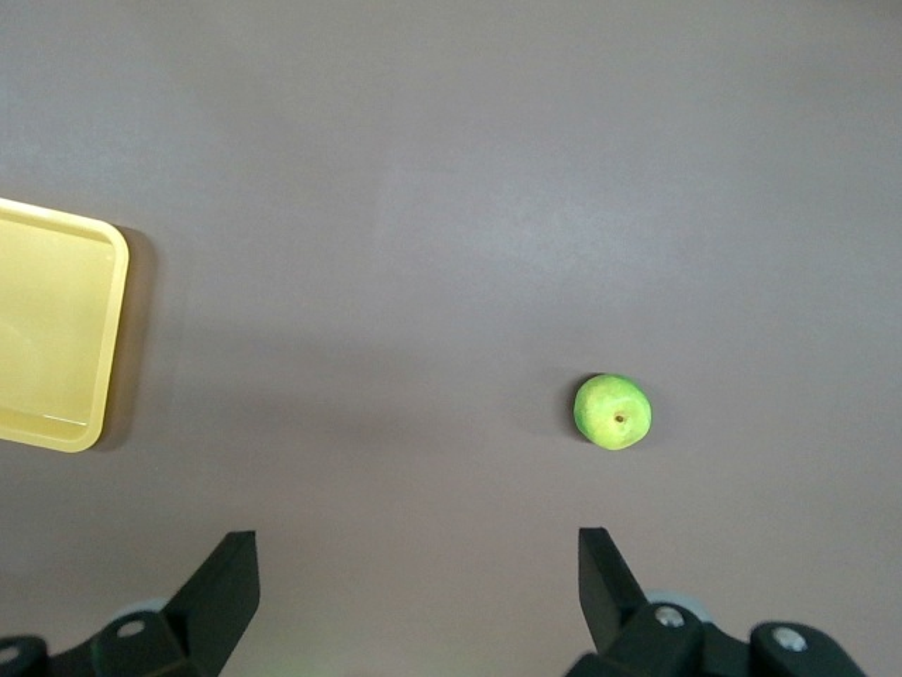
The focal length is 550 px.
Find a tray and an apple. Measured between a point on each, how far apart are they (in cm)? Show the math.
Tray: at (64, 261), depth ≈ 61.0 cm
Apple: at (612, 409), depth ≈ 57.2 cm
Offset in the image plane ≈ 62.8 cm
Depth offset = 61.0 − 57.2 = 3.8 cm
Straight-line distance = √(offset in the image plane² + depth offset²) = √(62.8² + 3.8²) = 62.9 cm
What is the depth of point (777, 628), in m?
0.10
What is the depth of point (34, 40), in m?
0.59
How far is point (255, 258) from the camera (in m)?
0.61
